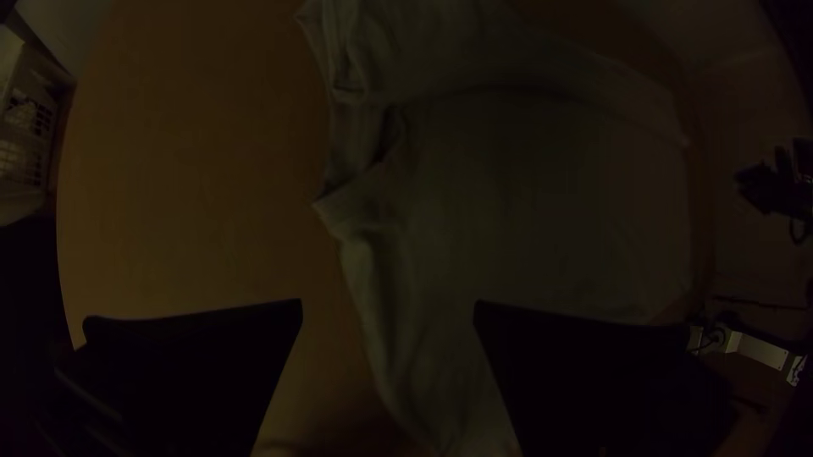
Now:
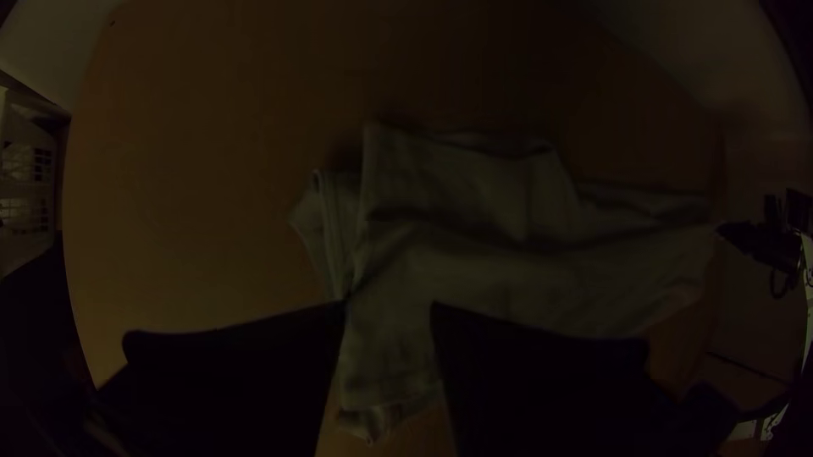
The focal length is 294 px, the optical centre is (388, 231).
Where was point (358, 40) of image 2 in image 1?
out of view
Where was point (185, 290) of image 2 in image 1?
[188, 94]
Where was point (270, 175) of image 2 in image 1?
[281, 12]
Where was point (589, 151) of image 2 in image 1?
[530, 19]
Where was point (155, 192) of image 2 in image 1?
[180, 37]
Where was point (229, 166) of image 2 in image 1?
[249, 11]
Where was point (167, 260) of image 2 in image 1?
[179, 76]
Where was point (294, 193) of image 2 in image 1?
[299, 18]
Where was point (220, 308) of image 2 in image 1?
[219, 101]
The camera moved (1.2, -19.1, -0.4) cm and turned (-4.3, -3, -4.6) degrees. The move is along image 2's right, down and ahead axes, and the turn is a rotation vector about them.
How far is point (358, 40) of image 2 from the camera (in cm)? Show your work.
In image 1: out of view, so can't triangulate
Estimated depth ≈ 20.5 cm
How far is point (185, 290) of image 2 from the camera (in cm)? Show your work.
In image 1: (188, 94)
Lens distortion: too large to triangulate
Estimated depth ≈ 18.9 cm
